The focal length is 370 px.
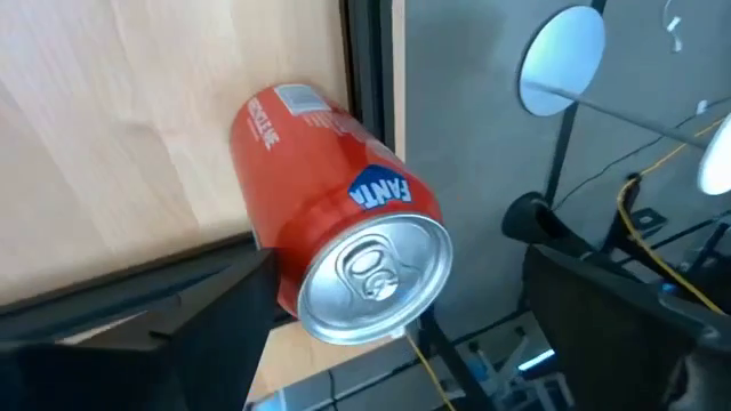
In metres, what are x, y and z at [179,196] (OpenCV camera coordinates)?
(-0.107, -0.005, 0.215)

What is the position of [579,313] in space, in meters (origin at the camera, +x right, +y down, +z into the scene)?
(0.048, 0.024, 0.082)

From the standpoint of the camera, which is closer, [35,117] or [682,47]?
[35,117]

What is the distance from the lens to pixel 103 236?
0.684 feet

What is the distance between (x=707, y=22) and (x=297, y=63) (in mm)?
2470

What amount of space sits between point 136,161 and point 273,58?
3.58 inches

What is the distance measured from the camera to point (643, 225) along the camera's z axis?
2.585 m

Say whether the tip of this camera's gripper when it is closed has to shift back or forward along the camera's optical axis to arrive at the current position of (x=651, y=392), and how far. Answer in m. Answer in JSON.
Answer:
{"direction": "back", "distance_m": 0.045}

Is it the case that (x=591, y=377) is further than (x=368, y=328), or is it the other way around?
(x=368, y=328)

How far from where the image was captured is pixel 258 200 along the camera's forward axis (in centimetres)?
14.1

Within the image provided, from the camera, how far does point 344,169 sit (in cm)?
12.4

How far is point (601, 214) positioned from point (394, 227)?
2.679 m

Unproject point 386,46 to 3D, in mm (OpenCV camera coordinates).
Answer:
(12, -88, 204)

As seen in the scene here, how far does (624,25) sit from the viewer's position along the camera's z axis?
158.5cm

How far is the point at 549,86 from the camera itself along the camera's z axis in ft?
5.032

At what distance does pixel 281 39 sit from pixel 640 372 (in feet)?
0.642

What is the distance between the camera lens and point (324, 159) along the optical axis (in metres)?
0.130

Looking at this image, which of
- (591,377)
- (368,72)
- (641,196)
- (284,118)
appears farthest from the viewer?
(641,196)

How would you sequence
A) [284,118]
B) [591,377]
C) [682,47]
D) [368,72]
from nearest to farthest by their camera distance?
1. [591,377]
2. [284,118]
3. [368,72]
4. [682,47]

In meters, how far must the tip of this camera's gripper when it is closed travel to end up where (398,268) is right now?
0.019

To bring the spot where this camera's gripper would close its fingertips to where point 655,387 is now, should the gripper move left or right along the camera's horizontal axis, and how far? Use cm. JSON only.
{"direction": "right", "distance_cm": 4.0}

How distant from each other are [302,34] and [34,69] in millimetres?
119

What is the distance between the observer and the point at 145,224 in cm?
21.5

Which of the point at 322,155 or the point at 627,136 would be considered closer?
the point at 322,155

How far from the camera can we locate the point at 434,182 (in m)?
1.540

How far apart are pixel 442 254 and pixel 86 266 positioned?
8.14 inches

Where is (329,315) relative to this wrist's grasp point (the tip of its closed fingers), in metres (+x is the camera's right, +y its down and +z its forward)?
(-0.022, 0.018, 0.015)
